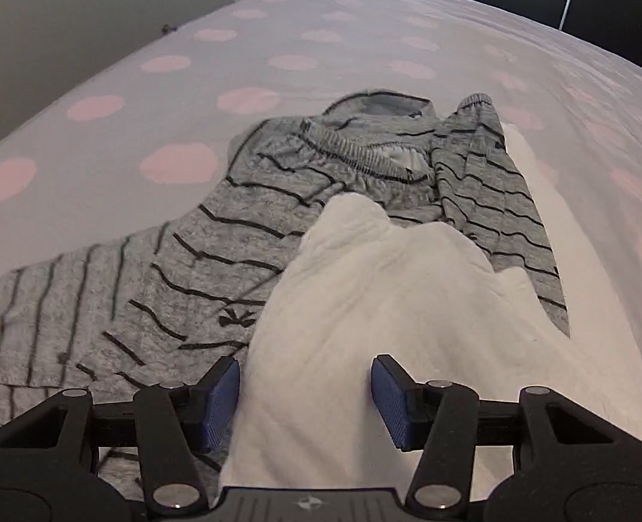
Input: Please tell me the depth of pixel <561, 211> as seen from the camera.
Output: 14.0 inches.
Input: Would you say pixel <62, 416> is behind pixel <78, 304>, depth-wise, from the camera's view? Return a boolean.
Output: False
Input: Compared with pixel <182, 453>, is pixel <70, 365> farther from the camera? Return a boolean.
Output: True
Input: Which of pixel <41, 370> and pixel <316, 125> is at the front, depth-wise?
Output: Pixel <41, 370>.
